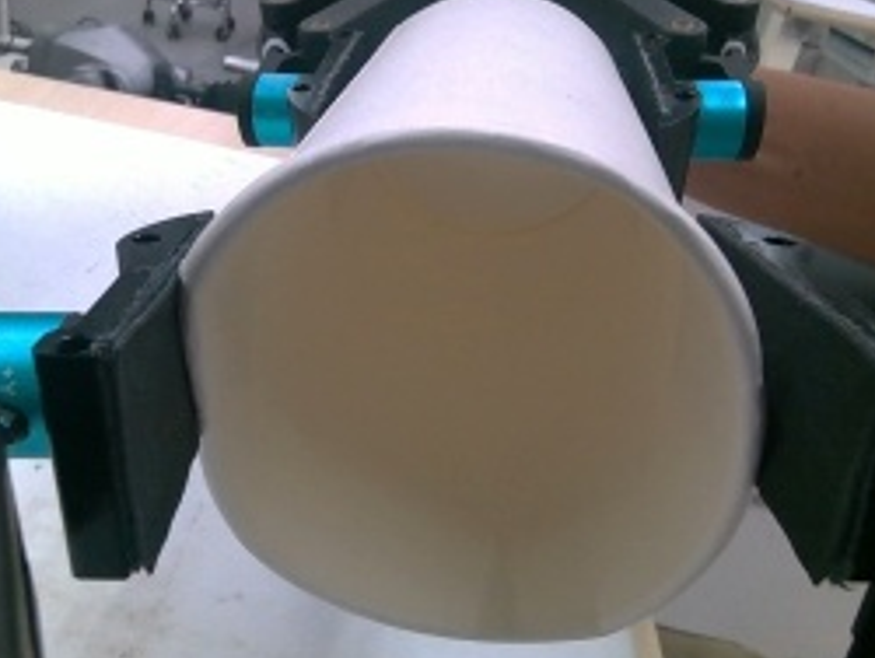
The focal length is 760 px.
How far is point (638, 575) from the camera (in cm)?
8.7
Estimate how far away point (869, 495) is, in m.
0.069
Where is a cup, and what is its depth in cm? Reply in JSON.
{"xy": [470, 495], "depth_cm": 9.8}
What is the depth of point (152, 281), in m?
0.085
